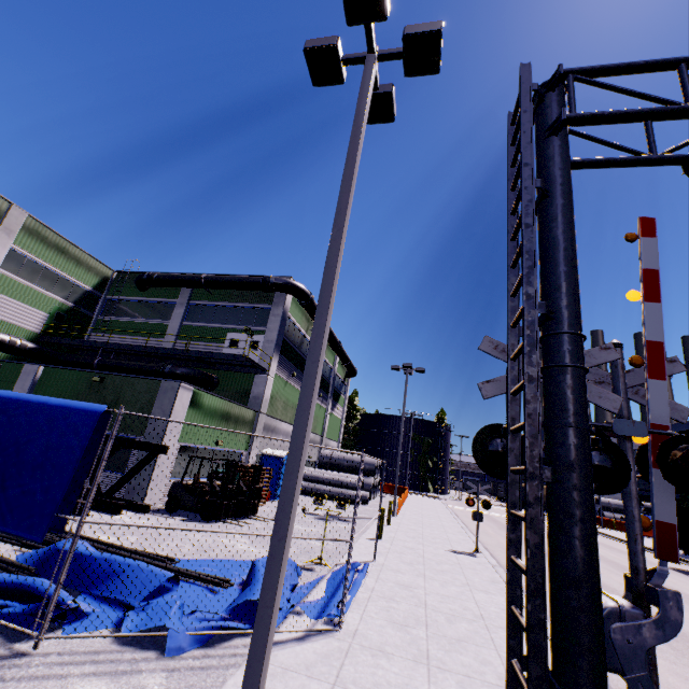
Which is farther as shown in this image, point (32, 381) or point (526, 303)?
point (32, 381)

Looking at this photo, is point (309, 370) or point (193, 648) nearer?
point (309, 370)

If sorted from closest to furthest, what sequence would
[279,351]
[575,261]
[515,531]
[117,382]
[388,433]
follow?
[515,531], [575,261], [117,382], [279,351], [388,433]

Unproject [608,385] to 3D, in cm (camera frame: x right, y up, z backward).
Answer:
(405, -64, -528)

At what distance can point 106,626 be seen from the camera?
482 cm

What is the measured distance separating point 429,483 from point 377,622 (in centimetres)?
5598

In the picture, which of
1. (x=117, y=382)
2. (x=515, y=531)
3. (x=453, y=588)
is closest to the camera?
(x=515, y=531)

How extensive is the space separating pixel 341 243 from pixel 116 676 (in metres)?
6.29

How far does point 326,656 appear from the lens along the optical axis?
5.23 m

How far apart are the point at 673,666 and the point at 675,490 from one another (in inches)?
242

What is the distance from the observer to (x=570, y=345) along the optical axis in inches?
157

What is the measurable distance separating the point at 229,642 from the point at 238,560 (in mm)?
3990

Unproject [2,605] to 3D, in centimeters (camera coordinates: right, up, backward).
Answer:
(-497, -379, -501)

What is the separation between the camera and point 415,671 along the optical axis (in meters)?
5.21

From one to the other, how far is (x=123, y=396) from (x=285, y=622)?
1316 cm

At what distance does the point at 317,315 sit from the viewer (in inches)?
179

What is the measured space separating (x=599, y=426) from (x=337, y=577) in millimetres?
6742

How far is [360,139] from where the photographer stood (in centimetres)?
551

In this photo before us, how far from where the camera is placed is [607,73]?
498 cm

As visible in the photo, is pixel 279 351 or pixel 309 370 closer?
pixel 309 370

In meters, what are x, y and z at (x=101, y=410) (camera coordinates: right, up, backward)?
(-3.85, -1.05, -5.46)

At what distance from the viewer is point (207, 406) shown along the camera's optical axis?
56.2ft

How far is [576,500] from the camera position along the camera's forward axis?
136 inches
